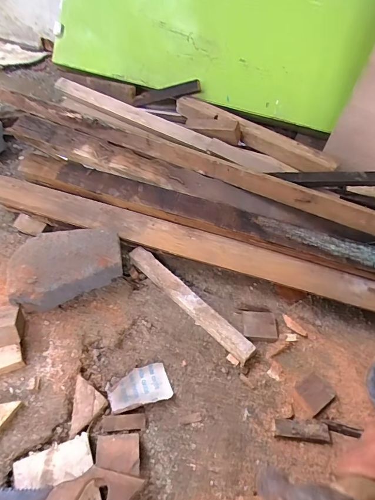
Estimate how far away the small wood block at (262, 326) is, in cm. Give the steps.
Endpoints: (242, 326), (277, 326)
Physical span ≈ 6.3 cm
Apparent span = 277 − 242 = 35 px
Focal length ≈ 330 px
Distance = focal length × physical span / apparent span = 330 × 6.3 / 35 = 59.4 cm
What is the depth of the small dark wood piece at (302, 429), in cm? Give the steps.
Endpoints: (273, 426), (330, 434)
Physical span ≈ 8.7 cm
Apparent span = √((330 − 273)² + (434 − 426)²) = 58 px
Distance = focal length × physical span / apparent span = 330 × 8.7 / 58 = 49.5 cm
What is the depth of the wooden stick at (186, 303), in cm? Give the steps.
Endpoints: (132, 249), (250, 357)
Physical span ≈ 30.2 cm
Apparent span = √((250 − 132)² + (357 − 249)²) = 160 px
Distance = focal length × physical span / apparent span = 330 × 30.2 / 160 = 62.3 cm
